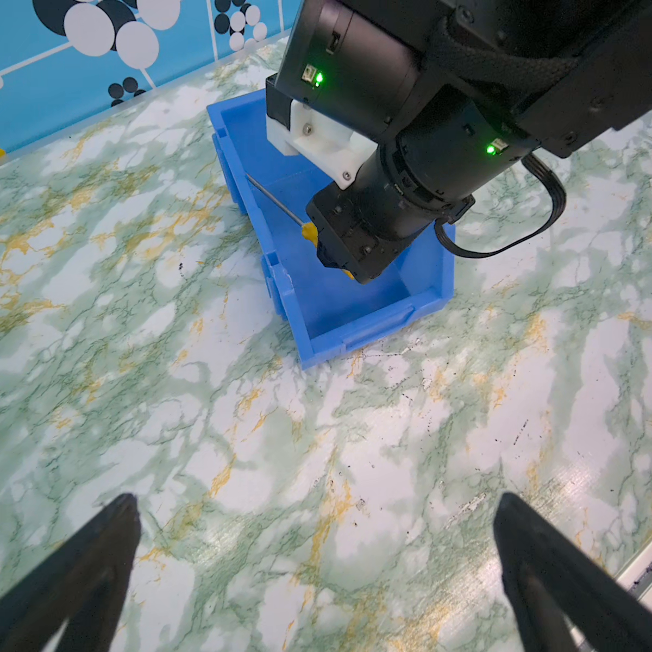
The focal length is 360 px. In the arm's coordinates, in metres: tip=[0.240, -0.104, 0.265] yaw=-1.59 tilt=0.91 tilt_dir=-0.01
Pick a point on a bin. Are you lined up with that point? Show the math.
Bin: at (357, 325)
Spot straight below the gripper: (309, 497)
Error right in the image ≈ 0.044 m
Error up in the image ≈ 0.129 m
Image right, in the arm's axes = (cos(yaw), sin(yaw)) = (cos(-1.59), sin(-1.59)) = (-0.019, -1.000)
Image up, in the arm's axes = (-sin(yaw), cos(yaw)) = (1.000, -0.019)
Move = error right * image right + error up * image up = 0.044 * (-0.019, -1.000) + 0.129 * (1.000, -0.019) = (0.128, -0.046) m
New position = tip + move = (0.240, -0.104) + (0.128, -0.046) = (0.368, -0.150) m
Distance to move = sqrt(0.128^2 + (-0.046)^2) = 0.136 m
Lined up (within 0.02 m)? 0.136 >= 0.02, so no
